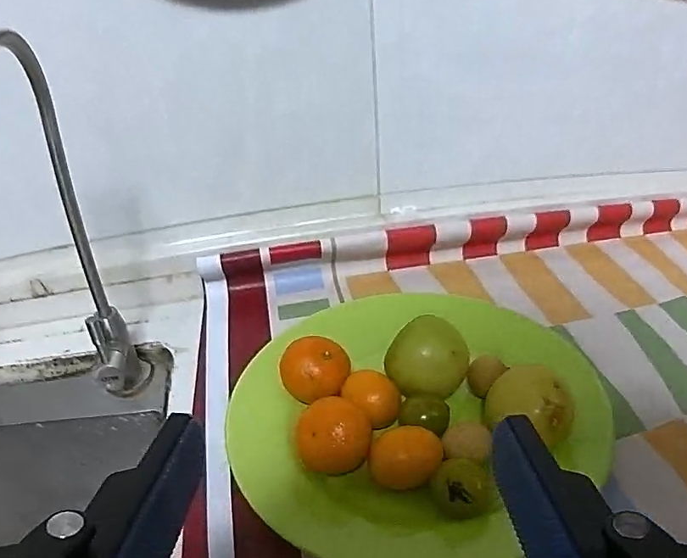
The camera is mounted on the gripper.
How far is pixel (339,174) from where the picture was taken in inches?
16.6 inches.

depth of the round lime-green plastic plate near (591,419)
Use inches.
10.4 inches.

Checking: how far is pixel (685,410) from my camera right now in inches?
11.0 inches.

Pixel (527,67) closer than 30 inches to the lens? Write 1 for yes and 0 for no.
1

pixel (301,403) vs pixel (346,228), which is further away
Pixel (346,228).

